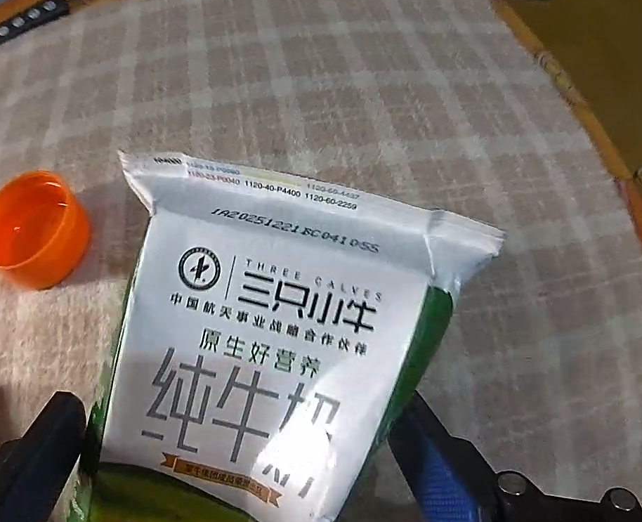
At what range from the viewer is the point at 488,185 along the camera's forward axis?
0.180m

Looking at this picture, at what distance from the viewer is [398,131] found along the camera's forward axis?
0.623ft

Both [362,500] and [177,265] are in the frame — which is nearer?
[177,265]

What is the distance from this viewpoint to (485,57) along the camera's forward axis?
0.220 m

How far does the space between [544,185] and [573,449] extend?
11.5 cm

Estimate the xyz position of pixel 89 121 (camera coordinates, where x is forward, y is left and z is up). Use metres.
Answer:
(0.190, 0.115, 0.073)

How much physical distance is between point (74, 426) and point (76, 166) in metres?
0.137

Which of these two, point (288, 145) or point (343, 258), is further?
point (288, 145)

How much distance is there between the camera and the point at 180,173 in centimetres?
8.1

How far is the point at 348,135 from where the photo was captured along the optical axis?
188 mm

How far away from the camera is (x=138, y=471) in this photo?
0.254 ft

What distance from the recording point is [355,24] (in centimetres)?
22.5

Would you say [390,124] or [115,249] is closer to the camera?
[115,249]

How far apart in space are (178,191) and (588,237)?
17.8 cm

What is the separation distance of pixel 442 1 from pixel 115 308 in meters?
0.267

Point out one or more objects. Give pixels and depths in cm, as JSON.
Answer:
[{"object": "orange cap", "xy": [35, 230], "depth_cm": 15.6}, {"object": "green-and-white milk pouch", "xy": [253, 395], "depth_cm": 8.0}, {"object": "inline switch", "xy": [29, 17], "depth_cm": 23.5}]

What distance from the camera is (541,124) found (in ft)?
0.655

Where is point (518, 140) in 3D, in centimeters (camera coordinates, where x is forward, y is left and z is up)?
(19.3, -10.0, 5.9)
